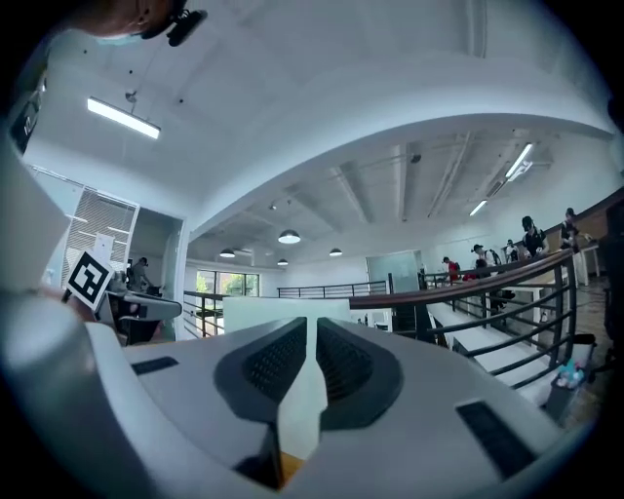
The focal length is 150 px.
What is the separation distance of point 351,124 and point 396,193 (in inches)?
168.60

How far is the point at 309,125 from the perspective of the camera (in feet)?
4.520

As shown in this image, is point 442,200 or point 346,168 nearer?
point 346,168

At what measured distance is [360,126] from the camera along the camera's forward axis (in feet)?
3.391

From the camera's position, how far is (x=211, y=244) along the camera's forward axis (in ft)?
17.059

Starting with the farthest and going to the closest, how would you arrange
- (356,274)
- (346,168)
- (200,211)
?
(356,274) > (346,168) > (200,211)

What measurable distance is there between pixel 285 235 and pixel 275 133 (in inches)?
83.04

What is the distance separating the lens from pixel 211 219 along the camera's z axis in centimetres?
212.6

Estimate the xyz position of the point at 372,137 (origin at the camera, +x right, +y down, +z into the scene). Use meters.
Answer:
(0.489, -0.886, 0.986)

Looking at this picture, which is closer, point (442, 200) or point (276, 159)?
point (276, 159)

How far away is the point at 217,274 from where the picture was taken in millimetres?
5809

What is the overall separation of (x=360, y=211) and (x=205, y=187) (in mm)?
5087

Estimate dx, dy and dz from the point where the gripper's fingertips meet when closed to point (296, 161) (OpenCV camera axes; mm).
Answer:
(-149, -881, 1197)

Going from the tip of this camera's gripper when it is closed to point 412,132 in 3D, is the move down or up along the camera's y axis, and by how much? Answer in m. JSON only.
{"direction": "up", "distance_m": 0.985}

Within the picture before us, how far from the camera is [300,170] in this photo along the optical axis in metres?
1.338

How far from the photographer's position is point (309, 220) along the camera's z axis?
5.911 metres

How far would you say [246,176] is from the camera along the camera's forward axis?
1765 millimetres

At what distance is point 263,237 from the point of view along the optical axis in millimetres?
6691

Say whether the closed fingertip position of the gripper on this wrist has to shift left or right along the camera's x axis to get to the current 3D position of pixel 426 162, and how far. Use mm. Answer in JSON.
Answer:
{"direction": "right", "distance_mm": 2971}

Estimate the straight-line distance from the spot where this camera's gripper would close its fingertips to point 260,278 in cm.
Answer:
795.5

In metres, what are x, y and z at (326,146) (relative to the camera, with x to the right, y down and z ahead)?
(0.118, -0.894, 1.163)

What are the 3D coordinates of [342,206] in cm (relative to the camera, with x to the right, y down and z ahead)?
(109.2, -148.2, 521.7)

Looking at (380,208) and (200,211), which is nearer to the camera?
(200,211)

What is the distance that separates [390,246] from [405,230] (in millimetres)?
1017

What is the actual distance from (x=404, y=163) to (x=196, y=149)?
14.929ft

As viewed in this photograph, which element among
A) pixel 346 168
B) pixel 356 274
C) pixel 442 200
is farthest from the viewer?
pixel 356 274

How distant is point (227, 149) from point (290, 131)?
5.835 ft
